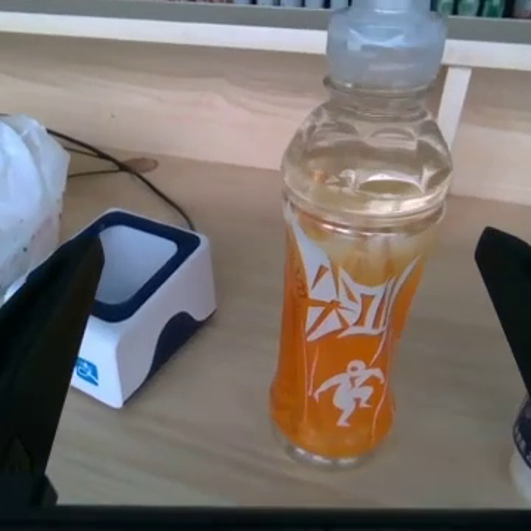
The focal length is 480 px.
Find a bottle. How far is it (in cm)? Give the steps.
Location: (366, 160)
Endpoints: (286, 228), (432, 235)
Apparent span = √((432 - 286)² + (235 - 228)²) = 146 px
True span ≈ 5.5 cm
Distance = focal length · true span / apparent span = 480 · 5.5 / 146 = 18.1 cm
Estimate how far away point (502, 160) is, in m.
0.470
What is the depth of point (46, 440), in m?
0.087
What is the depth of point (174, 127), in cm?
59.0
